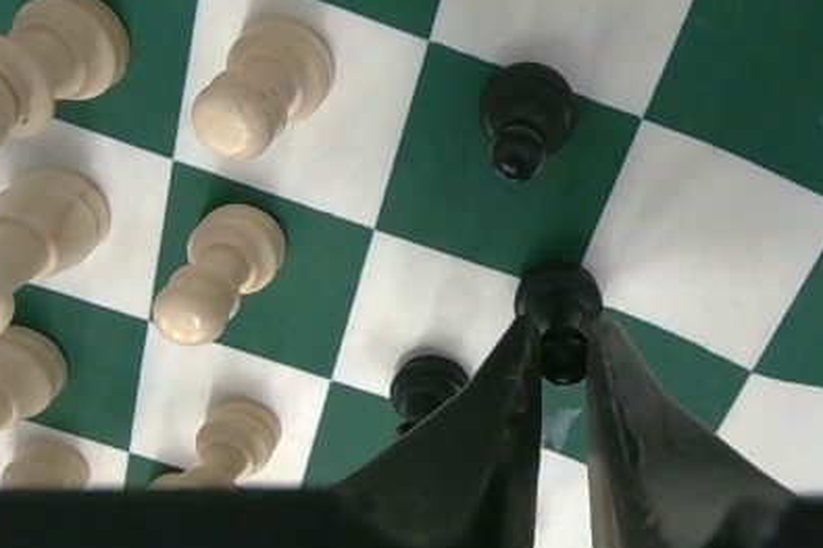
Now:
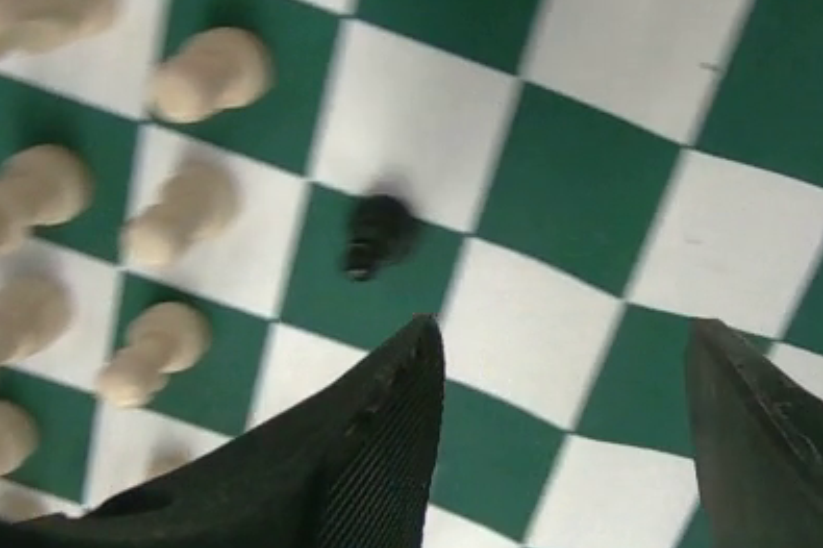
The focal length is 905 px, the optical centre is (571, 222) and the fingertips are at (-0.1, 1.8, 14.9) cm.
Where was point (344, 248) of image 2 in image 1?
[485, 134]
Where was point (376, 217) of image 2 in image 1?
[540, 93]
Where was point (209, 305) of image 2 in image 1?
[291, 208]
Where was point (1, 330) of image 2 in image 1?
[20, 240]
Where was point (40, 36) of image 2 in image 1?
out of view
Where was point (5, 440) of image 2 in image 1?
[29, 376]
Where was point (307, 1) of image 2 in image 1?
out of view
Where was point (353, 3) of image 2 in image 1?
out of view
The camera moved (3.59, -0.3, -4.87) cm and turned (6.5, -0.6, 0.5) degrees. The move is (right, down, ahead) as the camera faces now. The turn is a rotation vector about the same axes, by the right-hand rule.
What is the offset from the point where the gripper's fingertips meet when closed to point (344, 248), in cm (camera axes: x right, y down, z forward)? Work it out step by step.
In image 1: (485, 134)
Lens distortion: small
With the camera's turn undone = (485, 134) rotated by (-6.5, 0.6, -0.5) degrees = (495, 238)
Parallax in x = 495 - 344 = 151 px
Pixels from centre = 495 - 571 = -76 px
Depth = (focal length * move right - pixels from centre * move ahead) / parallax = (905 * 3.59 - (-76) * (-4.87)) / 151 = (3248.95 - 370.12) / 151 = 2878.83 / 151 = 19.1 cm
Right of the camera = (x - centre x) * depth / focal length = (344 - 571) * 19.1 / 905 = -4.8 cm
Down from the camera = (y - centre y) * depth / focal length = (248 - 222) * 19.1 / 905 = 0.5 cm
From the fingertips = (right, down, depth) - fingertips = (-4.8, 0.5, 19.1) - (-0.1, 1.8, 14.9) = (-4.7, -1.3, 4.2) cm
If I closed now, would that point be between the fingertips? no
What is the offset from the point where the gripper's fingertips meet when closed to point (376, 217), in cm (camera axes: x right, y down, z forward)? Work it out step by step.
In image 1: (540, 93)
Lens distortion: small
With the camera's turn undone = (540, 93) rotated by (-6.5, 0.6, -0.5) degrees = (549, 197)
Parallax in x = 549 - 376 = 173 px
Pixels from centre = 549 - 571 = -22 px
Depth = (focal length * move right - pixels from centre * move ahead) / parallax = (905 * 3.59 - (-22) * (-4.87)) / 173 = (3248.95 - 107.14) / 173 = 3141.81 / 173 = 18.2 cm
Right of the camera = (x - centre x) * depth / focal length = (376 - 571) * 18.2 / 905 = -3.9 cm
Down from the camera = (y - centre y) * depth / focal length = (217 - 222) * 18.2 / 905 = -0.1 cm
From the fingertips = (right, down, depth) - fingertips = (-3.9, -0.1, 18.2) - (-0.1, 1.8, 14.9) = (-3.8, -1.9, 3.3) cm
If I closed now, would that point be between the fingertips? no
